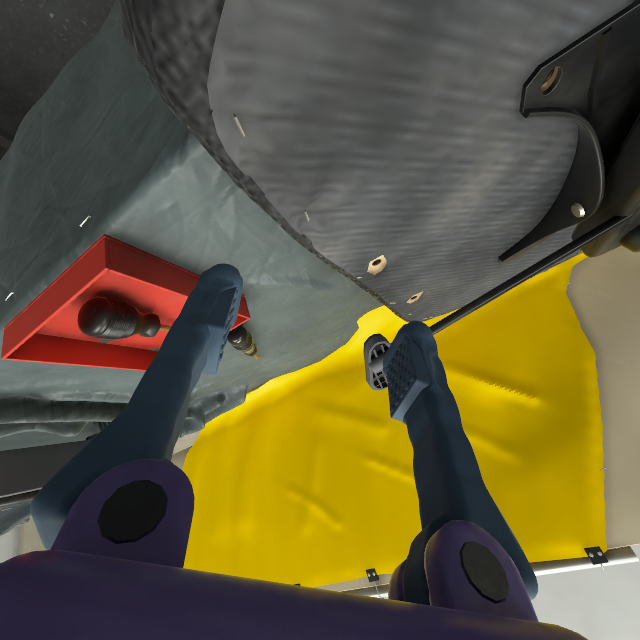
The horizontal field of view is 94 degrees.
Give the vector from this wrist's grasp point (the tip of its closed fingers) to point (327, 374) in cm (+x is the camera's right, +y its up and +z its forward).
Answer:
(1.7, -11.5, 49.9)

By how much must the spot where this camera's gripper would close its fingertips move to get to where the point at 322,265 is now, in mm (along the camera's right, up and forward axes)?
(3, 60, 185)

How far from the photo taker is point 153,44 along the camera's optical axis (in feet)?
0.296

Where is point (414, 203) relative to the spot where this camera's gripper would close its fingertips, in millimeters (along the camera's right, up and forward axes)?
(61, 75, 53)

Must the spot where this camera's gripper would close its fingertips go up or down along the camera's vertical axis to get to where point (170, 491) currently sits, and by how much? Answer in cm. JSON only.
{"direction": "down", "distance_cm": 2.9}

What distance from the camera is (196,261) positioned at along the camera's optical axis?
9.97 inches

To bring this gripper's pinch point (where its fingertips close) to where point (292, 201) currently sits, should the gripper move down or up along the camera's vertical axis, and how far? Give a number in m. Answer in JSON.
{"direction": "up", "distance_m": 0.063}

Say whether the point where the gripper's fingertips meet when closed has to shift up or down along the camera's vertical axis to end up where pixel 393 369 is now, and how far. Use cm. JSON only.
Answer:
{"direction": "down", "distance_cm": 2.1}

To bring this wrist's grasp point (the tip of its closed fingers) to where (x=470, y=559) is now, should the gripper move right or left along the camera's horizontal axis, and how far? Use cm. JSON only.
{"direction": "right", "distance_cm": 3.0}

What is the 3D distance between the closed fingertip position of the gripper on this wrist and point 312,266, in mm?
190

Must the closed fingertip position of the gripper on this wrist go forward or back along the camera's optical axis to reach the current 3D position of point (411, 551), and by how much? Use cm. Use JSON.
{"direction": "back", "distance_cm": 6.6}

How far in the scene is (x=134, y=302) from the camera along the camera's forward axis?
0.268m

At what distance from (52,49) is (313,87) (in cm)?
90.0

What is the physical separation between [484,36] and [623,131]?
0.491 ft

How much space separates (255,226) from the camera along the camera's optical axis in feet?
0.788

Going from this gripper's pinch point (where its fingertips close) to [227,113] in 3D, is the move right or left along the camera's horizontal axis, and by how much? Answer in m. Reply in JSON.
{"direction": "left", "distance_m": 0.033}

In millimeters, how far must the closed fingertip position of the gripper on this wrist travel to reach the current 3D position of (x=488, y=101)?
132

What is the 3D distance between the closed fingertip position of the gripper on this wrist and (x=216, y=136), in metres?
0.085

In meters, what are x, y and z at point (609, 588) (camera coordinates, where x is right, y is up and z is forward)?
(0.514, -0.476, 0.528)

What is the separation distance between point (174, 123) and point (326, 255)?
124 mm
